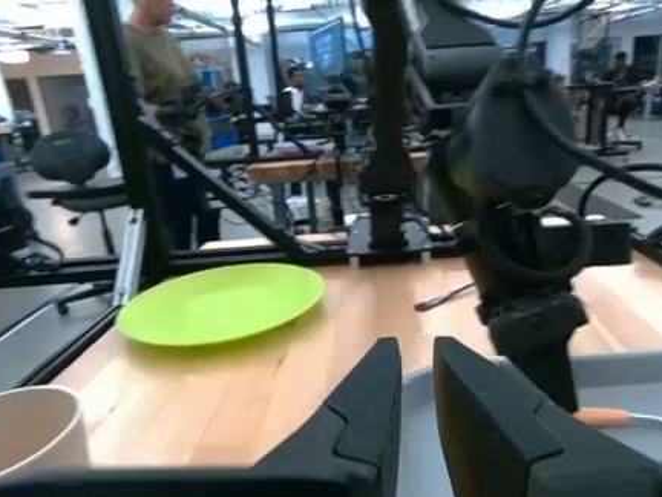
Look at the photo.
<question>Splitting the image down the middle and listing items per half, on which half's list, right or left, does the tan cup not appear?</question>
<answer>Right</answer>
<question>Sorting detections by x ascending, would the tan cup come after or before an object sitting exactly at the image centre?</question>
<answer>Before</answer>
